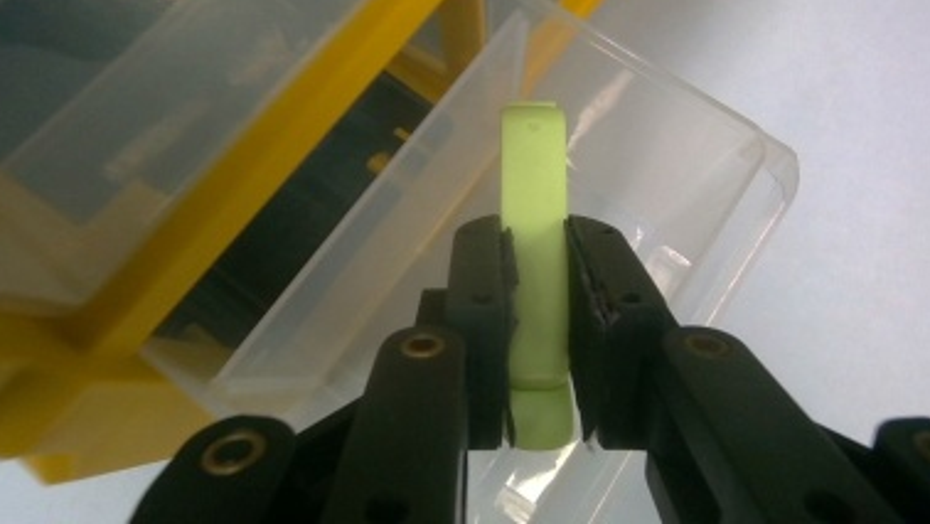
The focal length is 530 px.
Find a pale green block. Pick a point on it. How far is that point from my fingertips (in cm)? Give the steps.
Where the fingertips would meet: at (530, 259), depth ≈ 11.2 cm
Pale green block: at (535, 200), depth ≈ 9.0 cm
Forward = object depth − fingertip depth = 9.0 − 11.2 = -2.2 cm
Right of the fingertips ≈ -0.1 cm
Down from the fingertips ≈ -1.1 cm
Total distance = √(forward² + right² + down²) = √((-2.2)² + (-0.1)² + (-1.1)²) = 2.5 cm
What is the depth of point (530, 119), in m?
0.093
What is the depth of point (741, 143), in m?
0.121
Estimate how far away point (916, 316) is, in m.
0.208
